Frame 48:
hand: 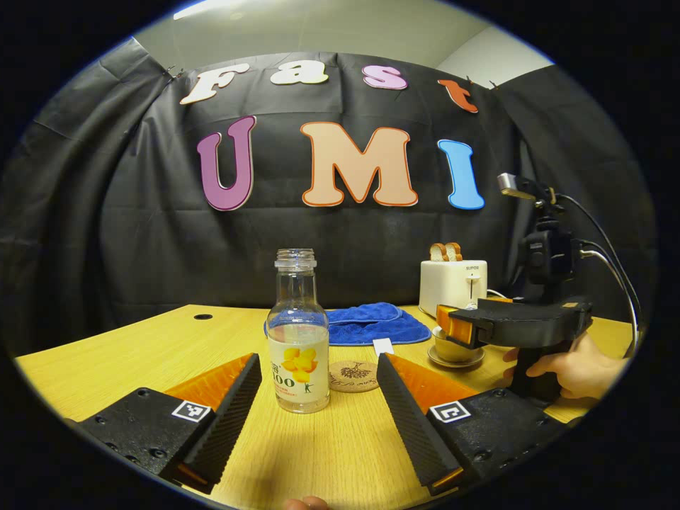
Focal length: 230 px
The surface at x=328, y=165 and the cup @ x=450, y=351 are 594 mm apart.
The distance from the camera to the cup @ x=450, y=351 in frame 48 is 274 mm.
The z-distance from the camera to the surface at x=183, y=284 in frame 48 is 615 mm.
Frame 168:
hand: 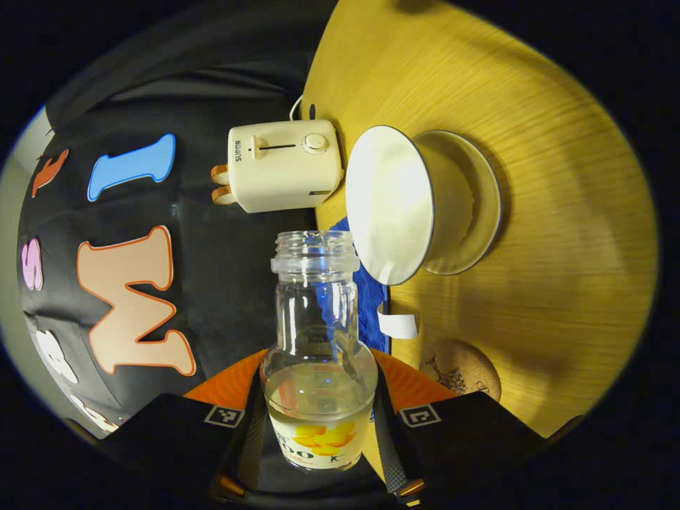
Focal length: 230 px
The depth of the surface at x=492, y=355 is 113 mm.
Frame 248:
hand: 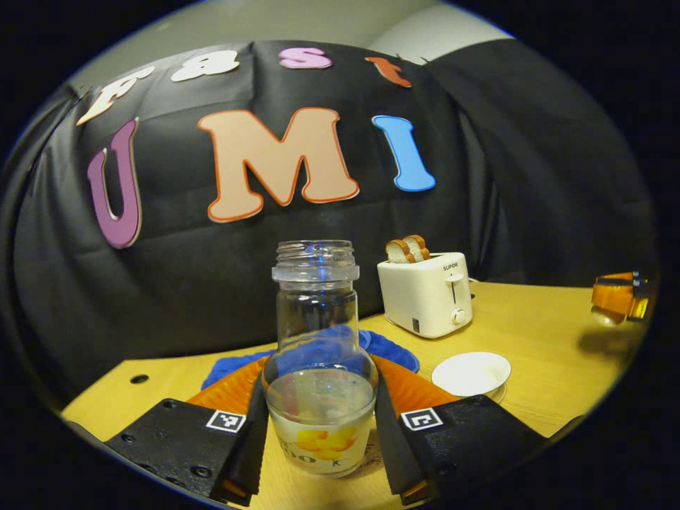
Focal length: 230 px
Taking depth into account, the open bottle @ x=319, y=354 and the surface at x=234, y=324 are 460 mm apart.
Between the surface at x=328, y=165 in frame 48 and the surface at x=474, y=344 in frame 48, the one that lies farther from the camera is the surface at x=328, y=165 in frame 48.
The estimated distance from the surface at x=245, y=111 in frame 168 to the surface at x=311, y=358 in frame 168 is 679 mm.
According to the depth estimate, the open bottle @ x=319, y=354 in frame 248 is 90 mm from the camera.
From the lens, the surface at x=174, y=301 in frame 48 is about 613 mm away.
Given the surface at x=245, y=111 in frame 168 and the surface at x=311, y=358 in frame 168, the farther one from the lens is the surface at x=245, y=111 in frame 168.
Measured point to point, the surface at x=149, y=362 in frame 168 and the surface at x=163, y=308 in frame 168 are 171 mm apart.
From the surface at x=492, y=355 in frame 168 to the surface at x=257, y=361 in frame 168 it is 150 mm.
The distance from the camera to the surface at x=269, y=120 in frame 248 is 441 mm.
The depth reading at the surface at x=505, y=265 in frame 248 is 814 mm.
